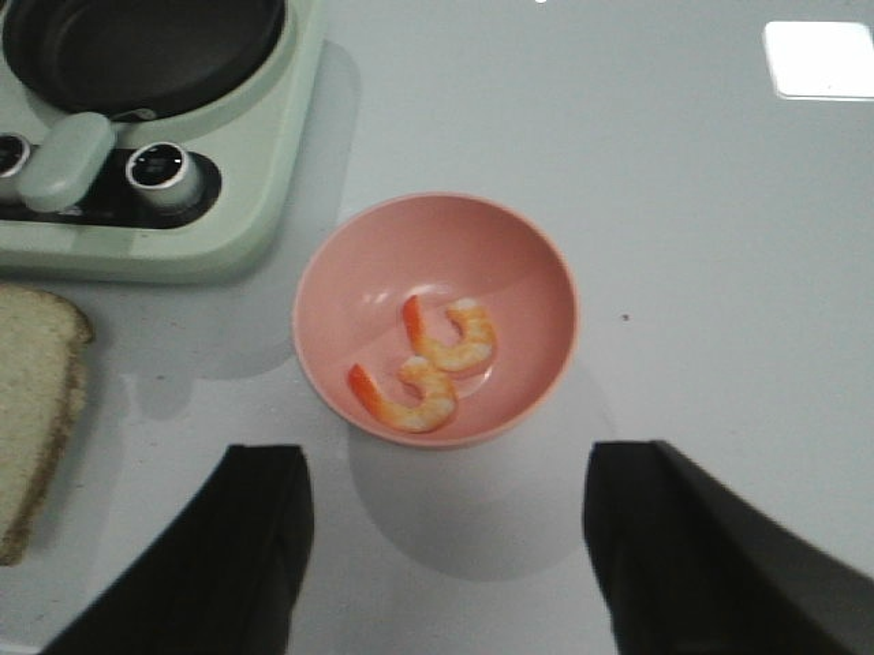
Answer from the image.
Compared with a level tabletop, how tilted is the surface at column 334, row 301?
About 66°.

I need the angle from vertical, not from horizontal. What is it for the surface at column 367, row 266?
About 27°.

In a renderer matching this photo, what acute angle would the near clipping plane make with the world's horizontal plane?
About 28°.

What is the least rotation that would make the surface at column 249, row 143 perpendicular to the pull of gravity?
About 1°.

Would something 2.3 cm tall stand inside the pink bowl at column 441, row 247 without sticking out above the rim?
Yes.

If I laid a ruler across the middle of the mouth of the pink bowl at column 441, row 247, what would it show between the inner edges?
About 12.6 cm.

